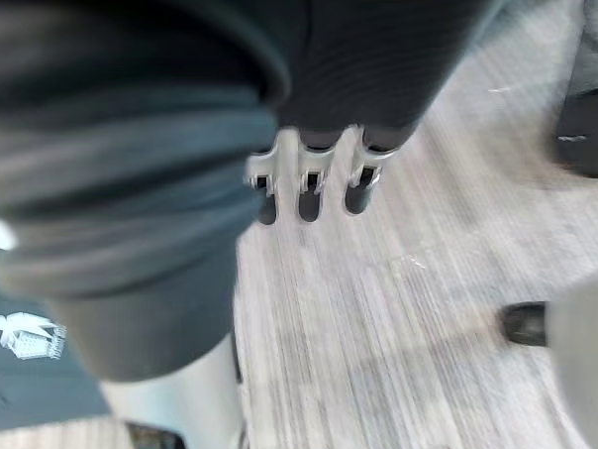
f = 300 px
Operator: How far is the point at [365, 30] from me, looking through this camera in mm?
Robot: The picture puts the point at [365, 30] at a depth of 54 mm.
Operator: Report the depth value at the point at [521, 311]. Give it in mm.
Robot: The point at [521, 311] sits 485 mm from the camera.
Operator: Depth order question: does the point at [194, 169] come after the point at [494, 297] going away from the camera? Yes or no?
Robot: No
